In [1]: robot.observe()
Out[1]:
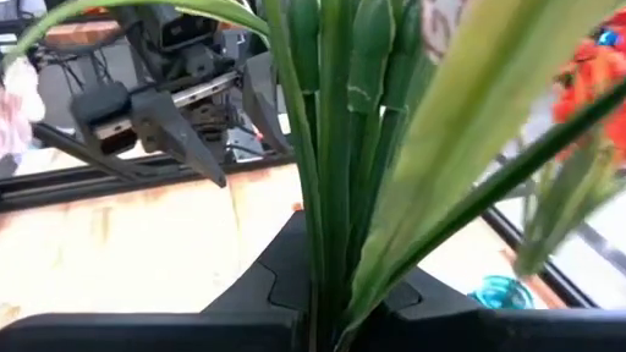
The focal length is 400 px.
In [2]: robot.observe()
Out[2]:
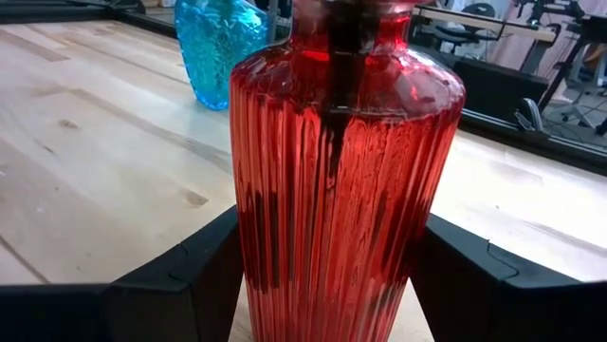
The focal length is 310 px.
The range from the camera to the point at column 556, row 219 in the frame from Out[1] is 284 millimetres.
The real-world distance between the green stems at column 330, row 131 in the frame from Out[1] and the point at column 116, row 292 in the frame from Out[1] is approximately 506 millimetres.
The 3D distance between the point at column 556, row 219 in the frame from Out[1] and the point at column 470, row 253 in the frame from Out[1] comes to 272 millimetres.
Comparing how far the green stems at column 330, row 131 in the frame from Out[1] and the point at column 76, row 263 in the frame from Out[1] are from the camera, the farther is the point at column 76, row 263 in the frame from Out[1].
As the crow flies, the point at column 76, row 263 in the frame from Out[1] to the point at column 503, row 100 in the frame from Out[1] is 596 millimetres.
